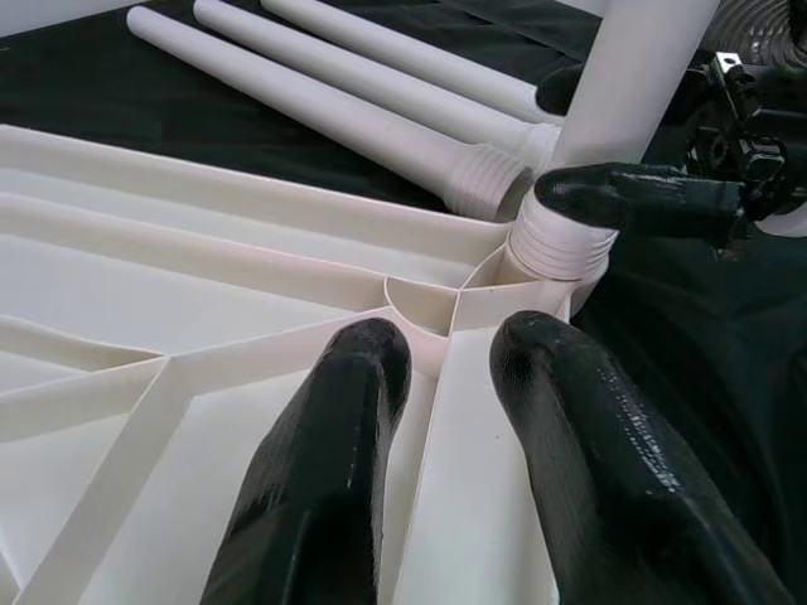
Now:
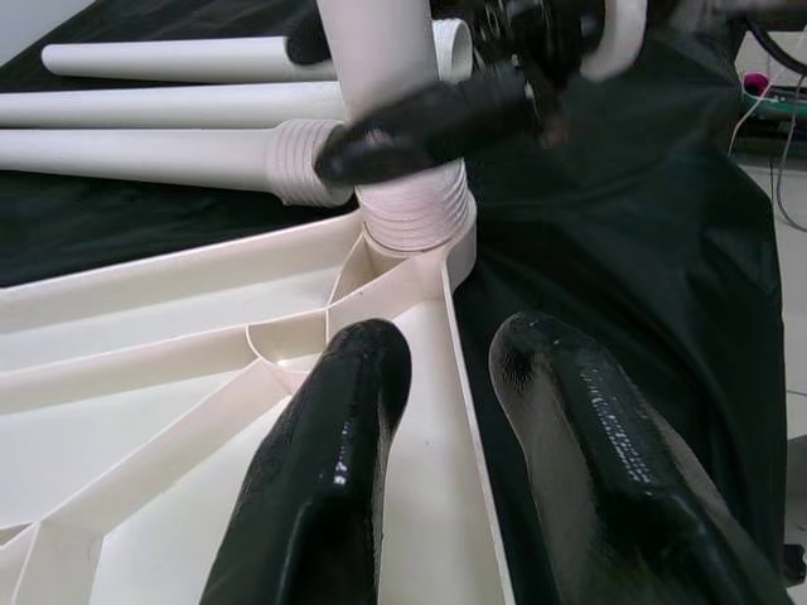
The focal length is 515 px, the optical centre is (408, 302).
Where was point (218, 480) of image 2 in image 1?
hidden
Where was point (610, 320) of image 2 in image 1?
[673, 403]
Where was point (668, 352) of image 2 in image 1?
[716, 449]
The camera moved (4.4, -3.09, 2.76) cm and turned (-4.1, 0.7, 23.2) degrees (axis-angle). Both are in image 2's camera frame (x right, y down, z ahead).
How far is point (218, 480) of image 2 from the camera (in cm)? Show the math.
In image 1: hidden, so can't triangulate
Depth ≈ 21.2 cm
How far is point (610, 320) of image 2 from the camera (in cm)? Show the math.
In image 1: (673, 403)
Lens distortion: small
Without the rotation = (673, 403) rotated by (4.1, -0.7, -23.2) degrees = (675, 256)
Disparity in x = 675 - 610 = 65 px
Pixels from centre = 675 - 408 = 267 px
Depth = (focal length · move right - pixels from centre · move ahead) / disparity = (515 · 4.4 - 267 · 2.76) / 65 = (2266 - 736.92) / 65 = 1529.08 / 65 = 23.5 cm
